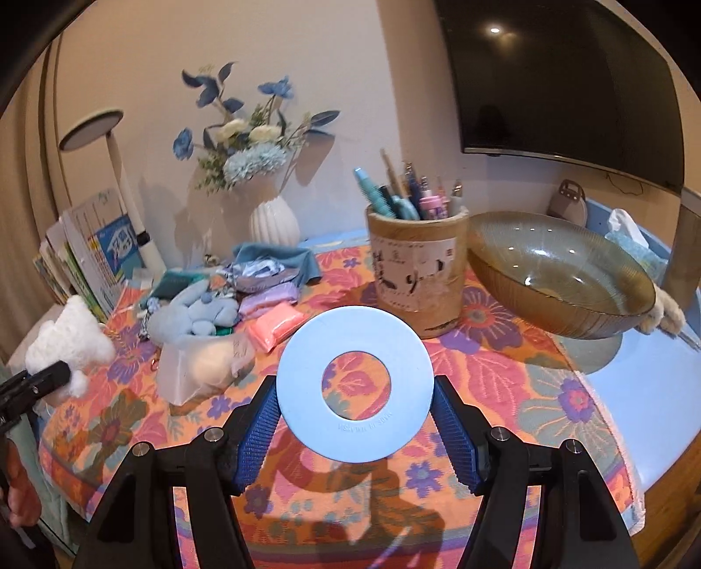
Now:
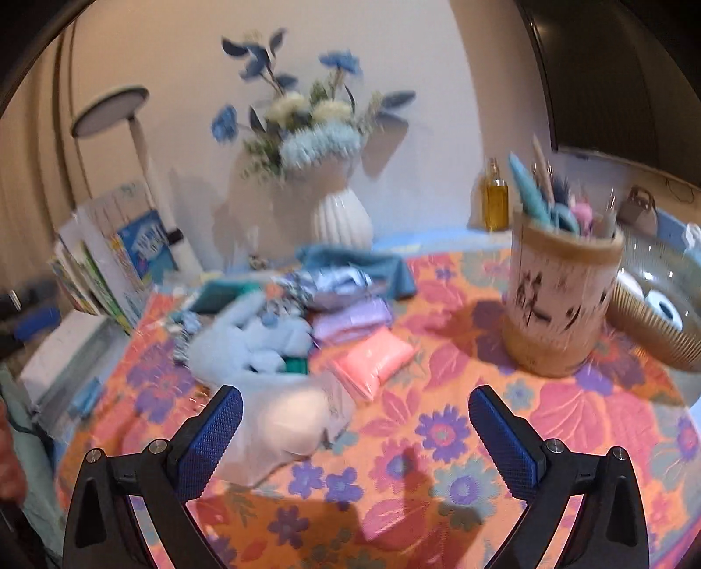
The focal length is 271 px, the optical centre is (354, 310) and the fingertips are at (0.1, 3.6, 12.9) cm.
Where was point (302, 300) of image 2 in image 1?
[235, 285]
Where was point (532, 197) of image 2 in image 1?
[372, 193]
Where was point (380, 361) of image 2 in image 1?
[277, 324]
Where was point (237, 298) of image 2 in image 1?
[188, 286]
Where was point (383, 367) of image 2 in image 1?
[278, 328]
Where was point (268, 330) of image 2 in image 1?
[206, 306]
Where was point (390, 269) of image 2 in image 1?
[300, 260]
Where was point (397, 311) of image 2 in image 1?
[304, 292]
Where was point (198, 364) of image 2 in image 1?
[154, 331]
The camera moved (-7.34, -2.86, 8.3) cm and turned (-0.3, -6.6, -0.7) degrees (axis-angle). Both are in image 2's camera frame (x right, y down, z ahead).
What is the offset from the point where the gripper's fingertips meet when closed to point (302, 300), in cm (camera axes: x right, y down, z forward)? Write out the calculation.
In image 1: (235, 285)
Lens distortion: too large to triangulate
Depth by eye ~ 31.3 cm
Right of the camera = (x - centre x) * depth / focal length = (302 - 354) * 31.3 / 271 = -6.0 cm
Down from the camera = (y - centre y) * depth / focal length = (300 - 310) * 31.3 / 271 = -1.2 cm
Offset = (right, down, depth) - fingertips = (-6.0, -1.2, 31.3) - (0.1, 3.6, 12.9) = (-6.1, -4.8, 18.4) cm
Would the fingertips close on that exact spot? no
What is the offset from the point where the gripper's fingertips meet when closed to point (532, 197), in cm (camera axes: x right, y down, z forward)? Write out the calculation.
In image 1: (372, 193)
Lens distortion: too large to triangulate
Depth by eye ~ 13.8 cm
Right of the camera ~ 11.8 cm
Down from the camera ~ -7.4 cm
Offset = (right, down, depth) - fingertips = (11.8, -7.4, 13.8) - (0.1, 3.6, 12.9) = (11.7, -11.0, 0.9) cm
Would the fingertips close on that exact spot? no
